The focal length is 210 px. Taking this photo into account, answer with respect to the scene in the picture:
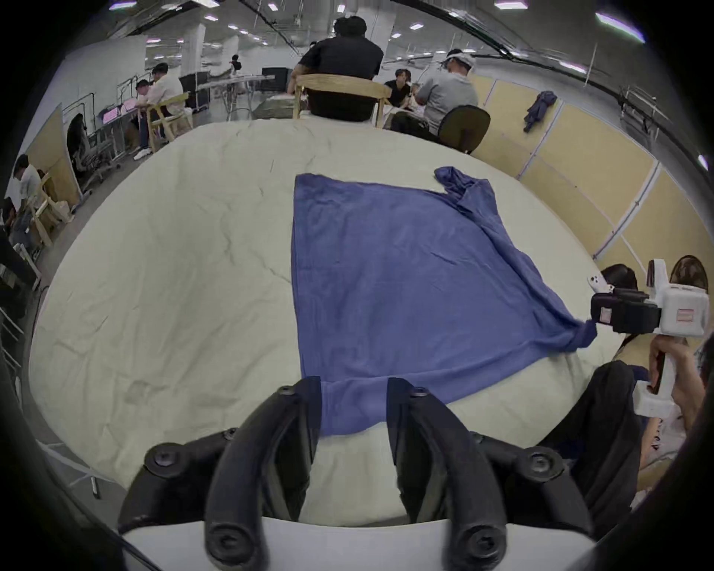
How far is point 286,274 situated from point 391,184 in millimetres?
321

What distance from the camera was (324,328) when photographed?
0.667 ft

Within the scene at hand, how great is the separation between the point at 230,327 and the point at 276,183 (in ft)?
0.91

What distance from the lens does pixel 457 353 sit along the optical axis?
21.1 centimetres

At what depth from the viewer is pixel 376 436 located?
0.15m

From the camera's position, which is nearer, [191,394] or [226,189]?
[191,394]

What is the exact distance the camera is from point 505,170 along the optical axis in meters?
1.51

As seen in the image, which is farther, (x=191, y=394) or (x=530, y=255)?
(x=530, y=255)

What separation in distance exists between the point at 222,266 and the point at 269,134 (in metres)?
0.56

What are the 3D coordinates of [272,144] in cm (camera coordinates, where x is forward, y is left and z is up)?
(46.0, 22.9, 38.5)

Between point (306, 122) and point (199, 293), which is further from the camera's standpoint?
point (306, 122)

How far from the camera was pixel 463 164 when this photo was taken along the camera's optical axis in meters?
0.74

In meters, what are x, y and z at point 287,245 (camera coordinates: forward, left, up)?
(0.257, 0.089, 0.052)

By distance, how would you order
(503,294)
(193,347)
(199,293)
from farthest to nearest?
(503,294) → (199,293) → (193,347)

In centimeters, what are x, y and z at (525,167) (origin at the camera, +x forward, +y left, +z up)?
(128.2, -148.9, 105.5)

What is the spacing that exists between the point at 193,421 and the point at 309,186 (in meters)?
0.36

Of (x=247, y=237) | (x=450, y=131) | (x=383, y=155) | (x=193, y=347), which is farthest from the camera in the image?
(x=450, y=131)

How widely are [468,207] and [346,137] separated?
473mm

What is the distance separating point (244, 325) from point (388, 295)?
6.31 inches

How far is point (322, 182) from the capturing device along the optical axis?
0.35 metres

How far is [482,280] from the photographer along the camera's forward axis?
0.963 ft

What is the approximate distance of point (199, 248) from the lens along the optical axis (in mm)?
226

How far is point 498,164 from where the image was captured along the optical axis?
5.165ft
